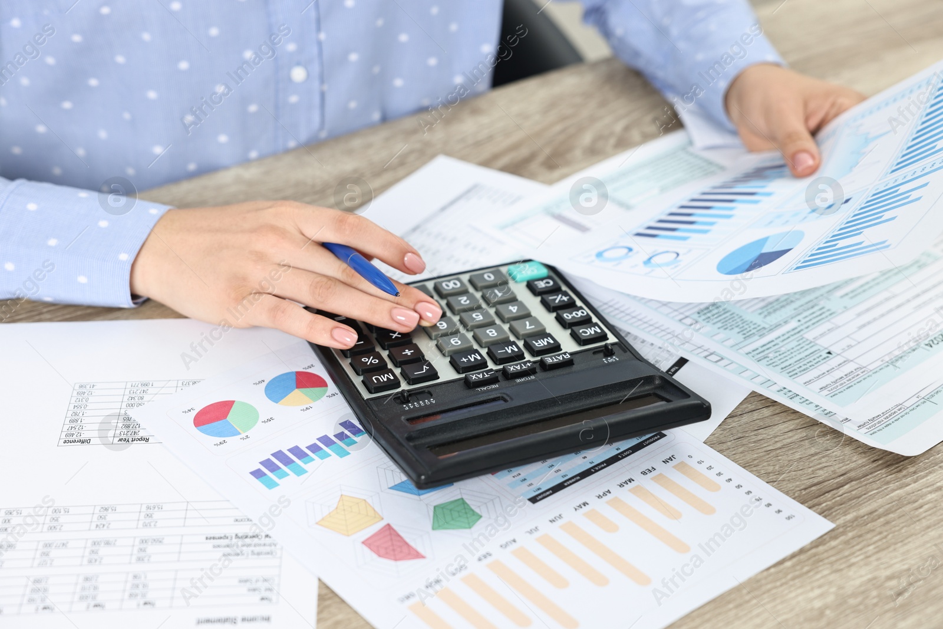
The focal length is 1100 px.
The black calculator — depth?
552 millimetres
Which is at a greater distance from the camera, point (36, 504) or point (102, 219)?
Point (102, 219)
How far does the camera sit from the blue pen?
611 millimetres
